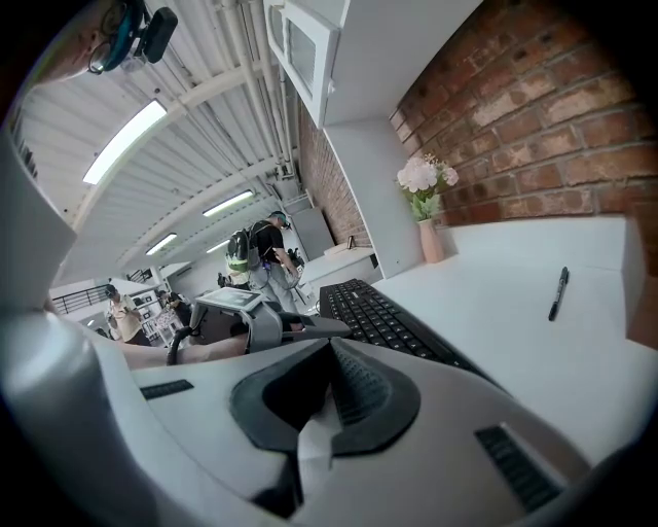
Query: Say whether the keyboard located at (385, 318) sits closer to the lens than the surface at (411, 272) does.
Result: yes
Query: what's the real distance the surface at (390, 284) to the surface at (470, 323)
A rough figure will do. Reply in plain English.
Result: Measured in 3D, the distance from the surface at (390, 284) to the surface at (470, 323) is 253 millimeters.
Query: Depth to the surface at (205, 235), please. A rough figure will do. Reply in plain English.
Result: Looking through the camera, the surface at (205, 235) is about 3827 millimeters away.
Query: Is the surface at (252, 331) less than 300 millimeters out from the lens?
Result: yes
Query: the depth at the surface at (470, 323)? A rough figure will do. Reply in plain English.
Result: The z-distance from the camera to the surface at (470, 323) is 174 millimeters.
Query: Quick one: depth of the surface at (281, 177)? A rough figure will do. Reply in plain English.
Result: The camera is separated from the surface at (281, 177) by 3040 millimeters.
